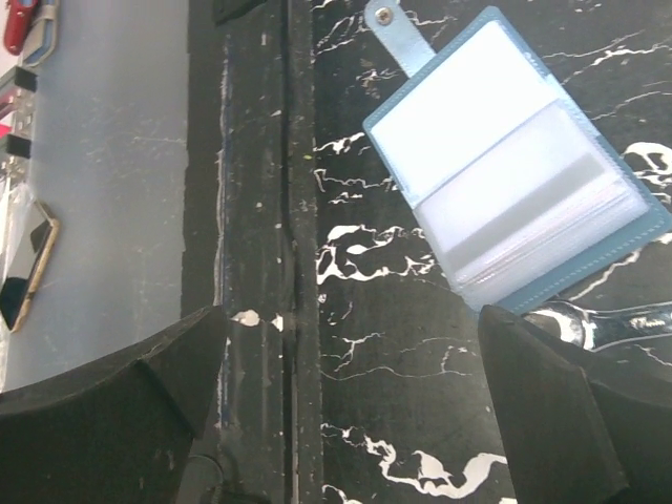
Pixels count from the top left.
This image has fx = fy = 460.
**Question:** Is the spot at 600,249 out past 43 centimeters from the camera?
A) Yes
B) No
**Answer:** B)

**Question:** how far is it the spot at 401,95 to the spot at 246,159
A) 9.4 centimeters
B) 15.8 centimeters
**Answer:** B)

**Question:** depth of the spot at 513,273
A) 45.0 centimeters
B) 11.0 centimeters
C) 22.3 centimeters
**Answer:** C)

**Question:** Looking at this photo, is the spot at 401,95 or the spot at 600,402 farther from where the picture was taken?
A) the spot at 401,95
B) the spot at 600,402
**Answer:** A)

